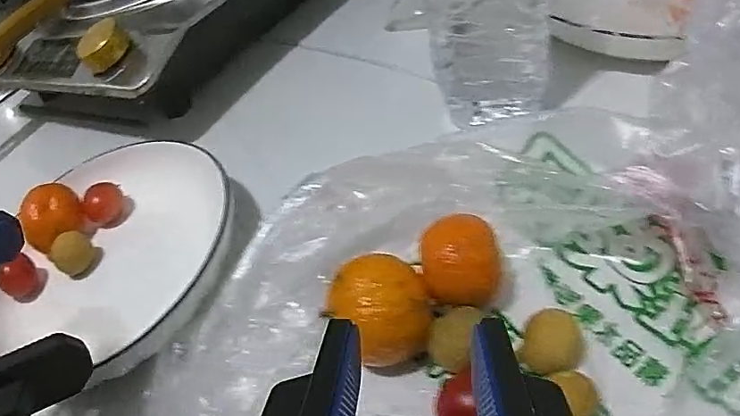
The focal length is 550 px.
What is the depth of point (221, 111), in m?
0.405
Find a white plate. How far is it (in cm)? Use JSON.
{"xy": [162, 260], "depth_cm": 28.3}
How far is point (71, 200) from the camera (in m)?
0.293
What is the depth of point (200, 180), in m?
0.303
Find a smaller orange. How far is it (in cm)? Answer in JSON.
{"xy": [459, 244], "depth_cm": 22.2}
